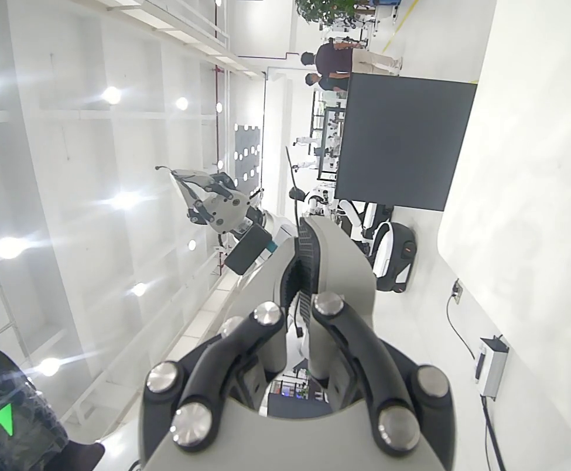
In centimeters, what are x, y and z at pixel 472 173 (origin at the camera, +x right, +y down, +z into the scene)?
(37.5, -12.3, 53.5)

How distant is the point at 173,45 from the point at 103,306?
5.257m

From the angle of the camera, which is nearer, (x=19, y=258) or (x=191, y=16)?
(x=19, y=258)

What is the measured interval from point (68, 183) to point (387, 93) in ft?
14.626

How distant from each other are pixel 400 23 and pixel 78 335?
7096 millimetres

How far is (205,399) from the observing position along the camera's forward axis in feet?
0.212

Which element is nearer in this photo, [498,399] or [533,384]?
[533,384]

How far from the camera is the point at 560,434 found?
877 millimetres

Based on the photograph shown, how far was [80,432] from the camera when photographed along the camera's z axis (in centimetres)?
416.6

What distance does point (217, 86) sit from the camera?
705.3 cm

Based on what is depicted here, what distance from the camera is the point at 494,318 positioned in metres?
0.412

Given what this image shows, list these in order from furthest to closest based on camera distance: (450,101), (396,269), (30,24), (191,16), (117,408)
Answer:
(191,16), (117,408), (30,24), (396,269), (450,101)

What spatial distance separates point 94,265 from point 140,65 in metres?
3.665

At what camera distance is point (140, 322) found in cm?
532.9

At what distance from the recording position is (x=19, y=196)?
3494 millimetres

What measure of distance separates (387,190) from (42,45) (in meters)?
4.843

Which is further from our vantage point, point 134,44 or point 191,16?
point 191,16

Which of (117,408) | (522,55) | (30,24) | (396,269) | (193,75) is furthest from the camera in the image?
(193,75)

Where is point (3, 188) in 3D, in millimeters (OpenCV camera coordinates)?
(-3470, -574, 3315)

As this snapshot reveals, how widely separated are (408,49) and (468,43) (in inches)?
80.41

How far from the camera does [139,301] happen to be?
5252 mm

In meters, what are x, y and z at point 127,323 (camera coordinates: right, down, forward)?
(-2.818, 1.605, 5.072)

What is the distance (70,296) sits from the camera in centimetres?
408.3
